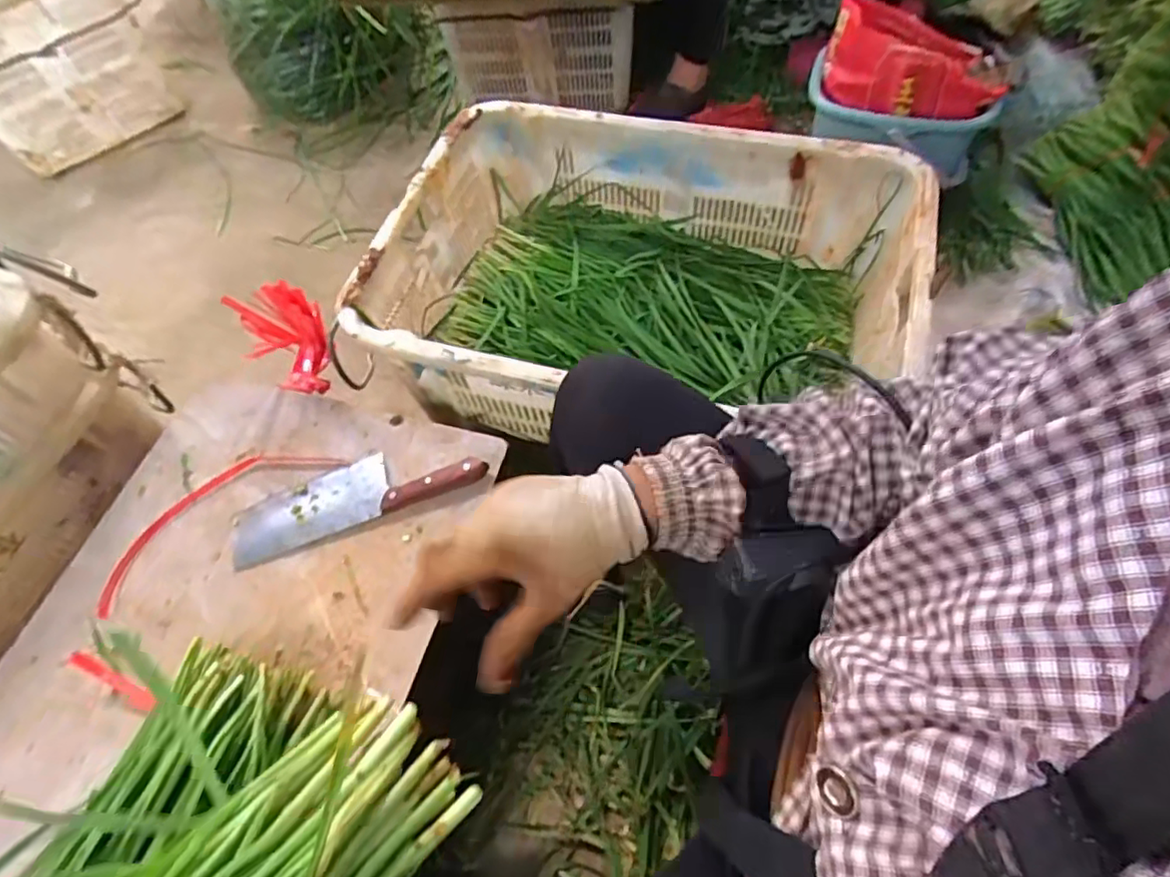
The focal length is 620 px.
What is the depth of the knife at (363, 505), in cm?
68.0
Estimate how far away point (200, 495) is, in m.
0.68
